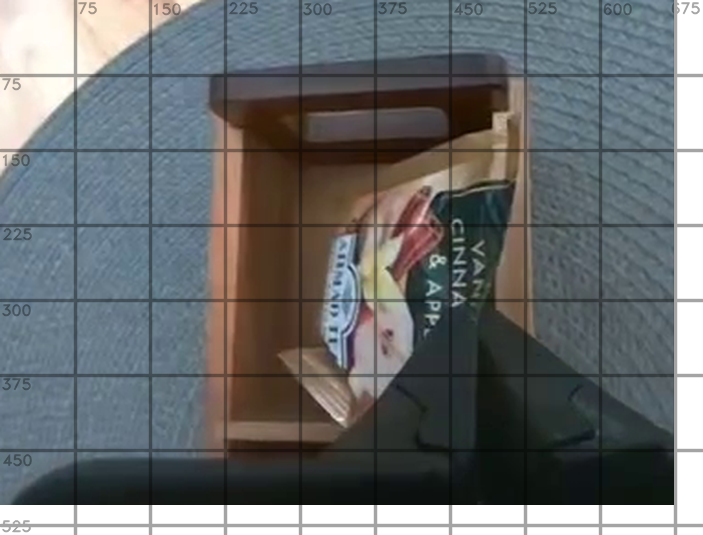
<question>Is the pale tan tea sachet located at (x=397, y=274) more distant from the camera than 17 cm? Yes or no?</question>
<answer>No.</answer>
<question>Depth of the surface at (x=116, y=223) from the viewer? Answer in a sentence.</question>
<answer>From the viewpoint of this photo, the surface at (x=116, y=223) is 21.8 cm away.</answer>
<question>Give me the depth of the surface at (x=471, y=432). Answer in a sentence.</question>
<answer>The camera sees the surface at (x=471, y=432) at a depth of 6.3 cm.</answer>
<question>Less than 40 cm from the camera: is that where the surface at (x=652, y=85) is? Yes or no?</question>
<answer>Yes.</answer>
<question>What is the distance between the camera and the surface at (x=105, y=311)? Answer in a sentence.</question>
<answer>The camera is separated from the surface at (x=105, y=311) by 21.4 cm.</answer>
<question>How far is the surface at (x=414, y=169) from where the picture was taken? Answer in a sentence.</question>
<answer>As far as I can tell, the surface at (x=414, y=169) is 14.8 cm from the camera.</answer>
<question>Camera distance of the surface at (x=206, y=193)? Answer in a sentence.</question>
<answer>From the viewpoint of this photo, the surface at (x=206, y=193) is 21.0 cm away.</answer>
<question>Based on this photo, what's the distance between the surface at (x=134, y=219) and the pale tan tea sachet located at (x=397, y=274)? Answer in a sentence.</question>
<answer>Between the surface at (x=134, y=219) and the pale tan tea sachet located at (x=397, y=274), the distance is 12.1 cm.</answer>
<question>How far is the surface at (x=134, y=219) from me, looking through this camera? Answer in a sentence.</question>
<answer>As far as I can tell, the surface at (x=134, y=219) is 21.6 cm from the camera.</answer>
